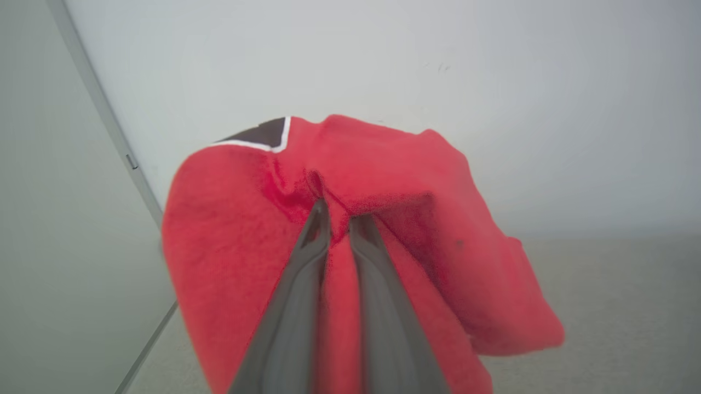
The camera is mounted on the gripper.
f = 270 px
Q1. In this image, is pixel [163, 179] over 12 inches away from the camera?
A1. Yes

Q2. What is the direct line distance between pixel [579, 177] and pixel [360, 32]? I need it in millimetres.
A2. 511 millimetres

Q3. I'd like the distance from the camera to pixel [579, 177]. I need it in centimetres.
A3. 52.3 centimetres

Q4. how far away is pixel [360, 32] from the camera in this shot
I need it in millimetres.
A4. 453 millimetres

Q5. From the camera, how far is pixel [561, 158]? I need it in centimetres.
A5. 51.1 centimetres

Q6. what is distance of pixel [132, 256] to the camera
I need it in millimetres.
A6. 578 millimetres

